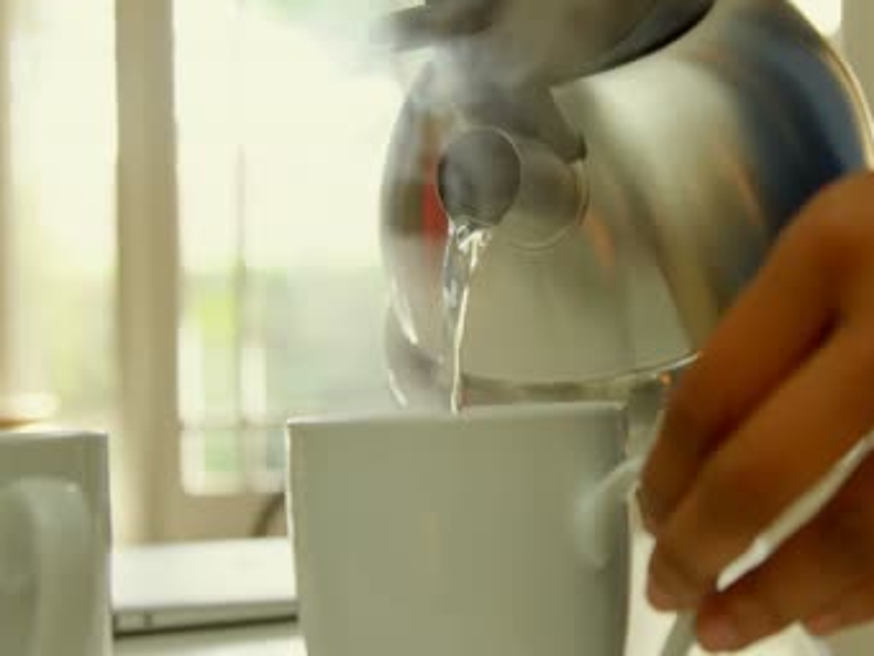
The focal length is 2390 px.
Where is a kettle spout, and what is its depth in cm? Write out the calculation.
Location: (511, 185)
Edge pixels: (442, 160), (580, 213)
Span in the image = √((580 − 442)² + (213 − 160)²) = 148 px
Physical span ≈ 4.9 cm
Distance from the camera = focal length × physical span / span in the image = 2390 × 4.9 / 148 = 79.1 cm
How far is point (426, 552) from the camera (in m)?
0.627
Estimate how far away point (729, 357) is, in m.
0.495
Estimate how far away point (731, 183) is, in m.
0.868
